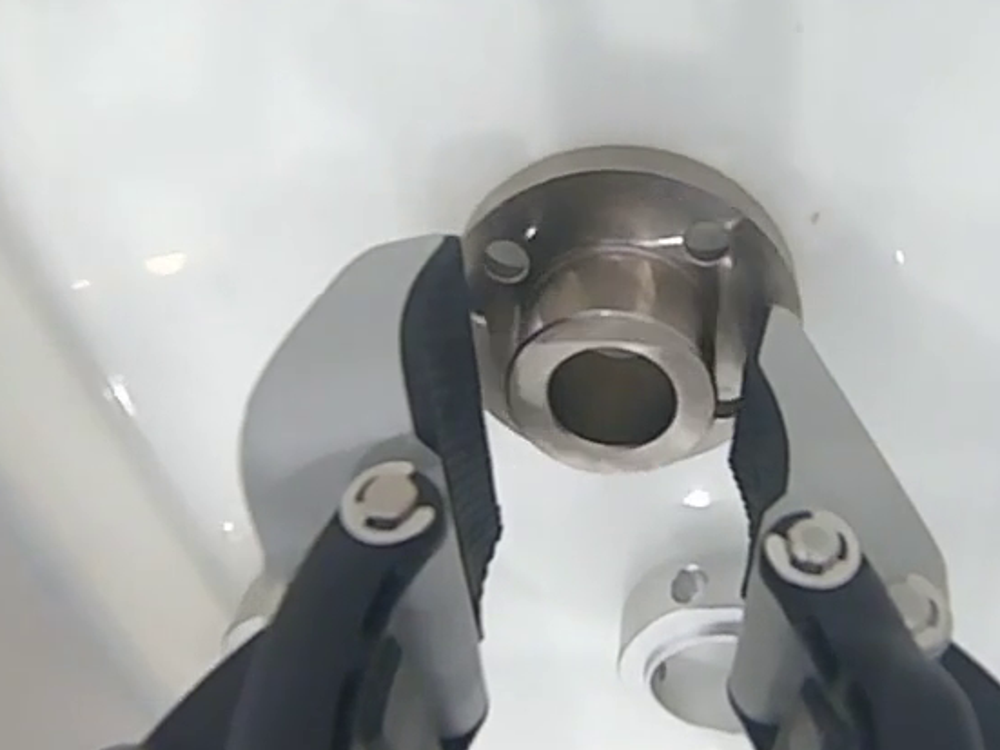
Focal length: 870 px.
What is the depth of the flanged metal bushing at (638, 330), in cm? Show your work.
True size ≈ 4.7 cm
Opposite edges: (610, 148), (660, 465)
Apparent size = √((660 − 610)² + (465 − 148)²) = 321 px
Depth = focal length × true size / apparent size = 870 × 4.7 / 321 = 12.7 cm
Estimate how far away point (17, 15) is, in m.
0.12
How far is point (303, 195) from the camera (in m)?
0.14
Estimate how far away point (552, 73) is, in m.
0.12
